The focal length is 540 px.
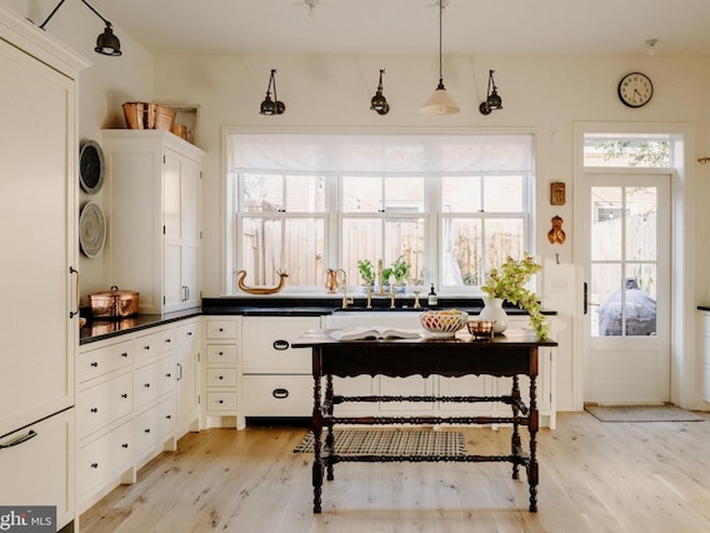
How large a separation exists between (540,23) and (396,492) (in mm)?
3576

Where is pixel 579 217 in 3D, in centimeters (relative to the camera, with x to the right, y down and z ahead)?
(201, -44, 475)

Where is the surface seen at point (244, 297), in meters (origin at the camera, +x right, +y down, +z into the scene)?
(-1.00, 0.28, 4.88)

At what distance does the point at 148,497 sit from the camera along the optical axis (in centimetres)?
310

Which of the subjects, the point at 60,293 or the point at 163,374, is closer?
the point at 60,293

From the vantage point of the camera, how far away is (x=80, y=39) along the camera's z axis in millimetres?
3819

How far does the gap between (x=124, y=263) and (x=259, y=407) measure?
153cm

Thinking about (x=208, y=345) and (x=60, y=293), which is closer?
(x=60, y=293)

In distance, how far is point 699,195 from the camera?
4744mm

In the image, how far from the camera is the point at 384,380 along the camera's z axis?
14.1ft

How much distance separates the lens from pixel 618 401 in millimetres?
4920

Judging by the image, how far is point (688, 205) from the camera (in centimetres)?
474

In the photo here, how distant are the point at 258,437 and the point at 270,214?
200cm

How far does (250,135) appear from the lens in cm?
490

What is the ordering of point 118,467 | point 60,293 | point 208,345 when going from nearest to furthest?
1. point 60,293
2. point 118,467
3. point 208,345

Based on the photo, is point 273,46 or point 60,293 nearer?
point 60,293

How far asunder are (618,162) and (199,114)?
389 centimetres

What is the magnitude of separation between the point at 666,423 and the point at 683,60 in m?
3.19

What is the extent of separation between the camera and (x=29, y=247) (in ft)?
7.10

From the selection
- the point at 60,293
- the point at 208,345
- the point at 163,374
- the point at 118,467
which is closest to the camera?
the point at 60,293

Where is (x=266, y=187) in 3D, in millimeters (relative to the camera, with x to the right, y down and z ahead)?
(-823, -743, 5057)

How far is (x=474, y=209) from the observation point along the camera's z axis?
16.3 feet

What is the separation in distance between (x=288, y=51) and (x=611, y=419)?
4.23m
